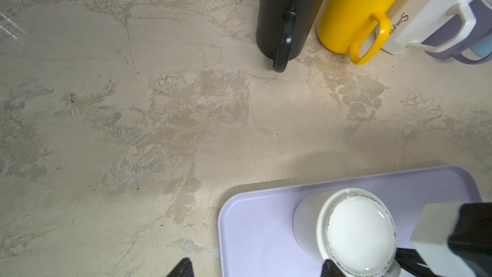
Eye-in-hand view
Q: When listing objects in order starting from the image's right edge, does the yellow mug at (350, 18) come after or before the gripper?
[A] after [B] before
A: B
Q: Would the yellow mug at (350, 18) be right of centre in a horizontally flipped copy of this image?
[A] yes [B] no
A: B
